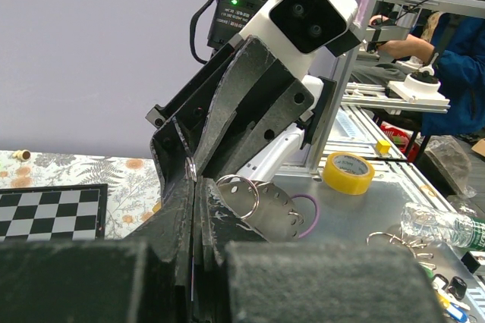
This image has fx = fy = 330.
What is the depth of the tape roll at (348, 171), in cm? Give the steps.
Actual size ≈ 10.1 cm
Edges: (325, 166), (370, 181)
Apparent size = √((370 - 325)² + (181 - 166)²) = 47 px
Depth = focal length · actual size / apparent size = 330 · 10.1 / 47 = 70.9 cm
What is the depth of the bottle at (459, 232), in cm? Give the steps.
Actual size ≈ 5.9 cm
Edges: (457, 246), (464, 215)
Apparent size = √((464 - 457)² + (246 - 215)²) = 32 px
Depth = focal length · actual size / apparent size = 330 · 5.9 / 32 = 60.8 cm
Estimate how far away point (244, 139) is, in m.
0.200
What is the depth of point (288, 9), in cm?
21.4
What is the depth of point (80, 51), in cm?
67.3
